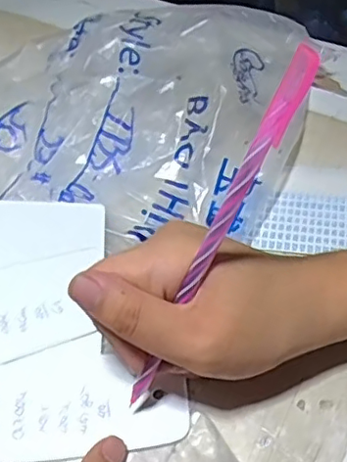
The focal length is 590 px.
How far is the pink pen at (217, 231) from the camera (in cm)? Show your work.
Edge pixels: (314, 47), (132, 411)
Physical size across the view ≈ 17.9 cm
Size in the image = √((314 - 132)² + (411 - 47)²) = 407 px
Depth = focal length · physical size / size in the image = 590 · 17.9 / 407 = 25.9 cm
